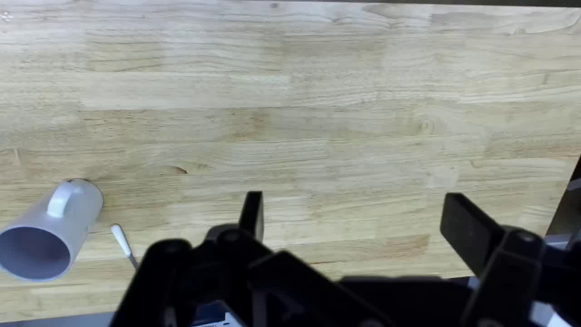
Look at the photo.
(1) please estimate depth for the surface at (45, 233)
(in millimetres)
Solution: Estimated at 461 mm.
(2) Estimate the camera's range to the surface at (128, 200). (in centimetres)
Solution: It's 51.5 cm away.
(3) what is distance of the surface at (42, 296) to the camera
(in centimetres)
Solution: About 57.0 cm.
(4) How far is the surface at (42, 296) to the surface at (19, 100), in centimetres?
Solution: 34.6 cm or so.
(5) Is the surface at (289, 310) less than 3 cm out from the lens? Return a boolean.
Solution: False
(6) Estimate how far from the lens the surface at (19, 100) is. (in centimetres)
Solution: Maybe 43.2 cm.
